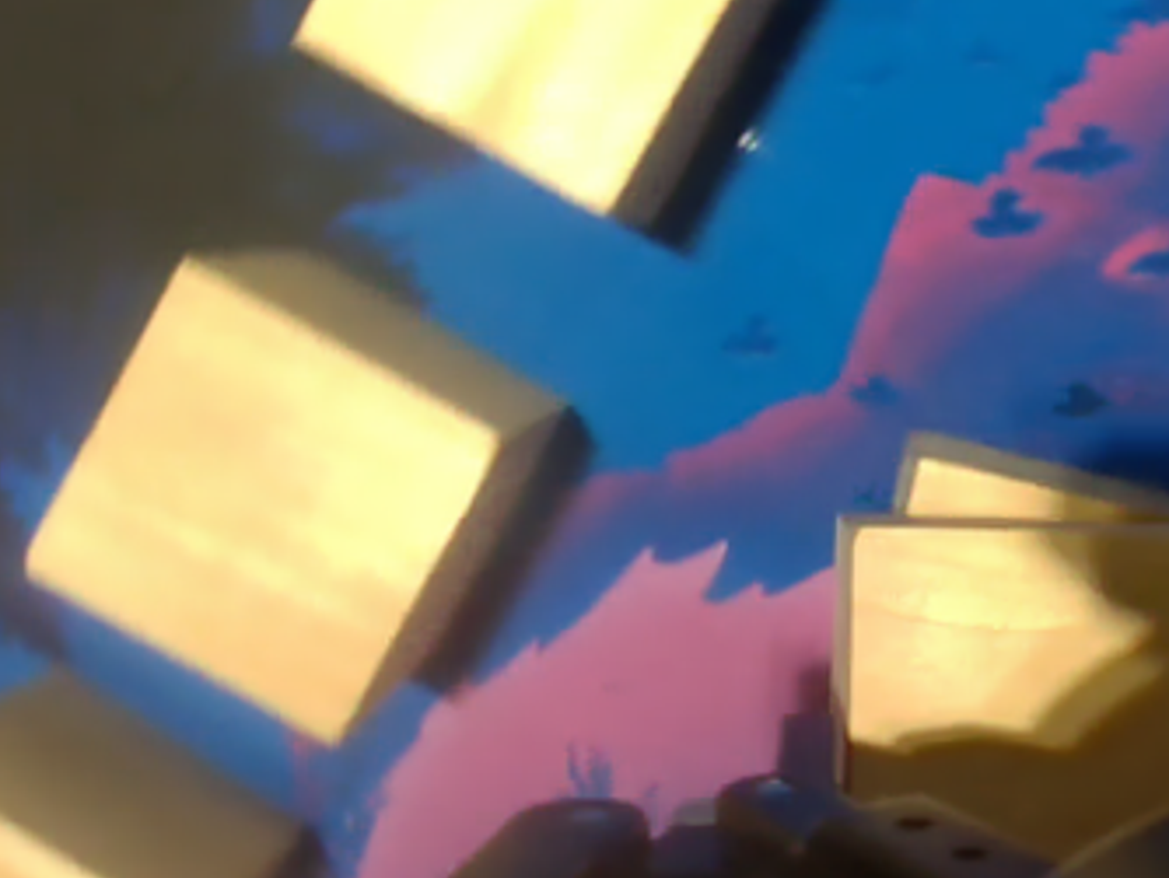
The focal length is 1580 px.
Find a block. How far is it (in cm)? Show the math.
Pixel: (313, 449)
Opposite edges: (192, 665), (394, 305)
Span in the image = sqrt((394 - 192)^2 + (665 - 305)^2) = 413 px
True span: about 7.4 cm
Distance from the camera = focal length * true span / span in the image = 1580 * 7.4 / 413 = 28.3 cm
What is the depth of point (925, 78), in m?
0.313
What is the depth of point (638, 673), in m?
0.321
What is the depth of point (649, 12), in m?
0.258
